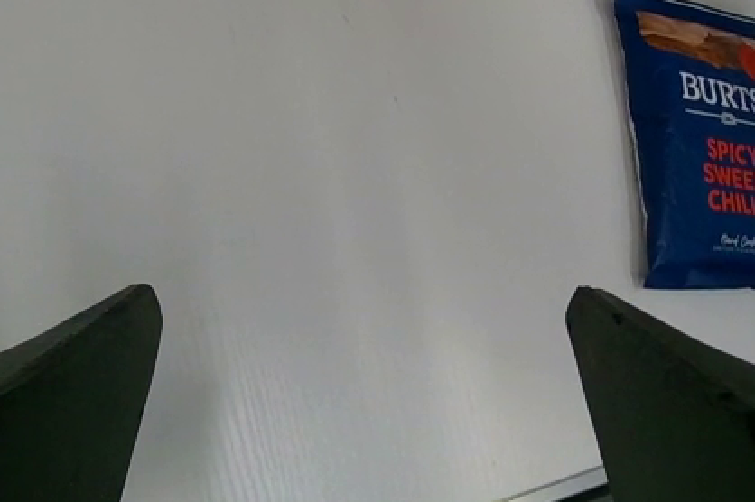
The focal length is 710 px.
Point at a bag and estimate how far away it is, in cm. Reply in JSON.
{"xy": [719, 233], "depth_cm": 42.6}
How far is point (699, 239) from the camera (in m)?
0.42
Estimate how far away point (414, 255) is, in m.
0.36
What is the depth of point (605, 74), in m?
0.45
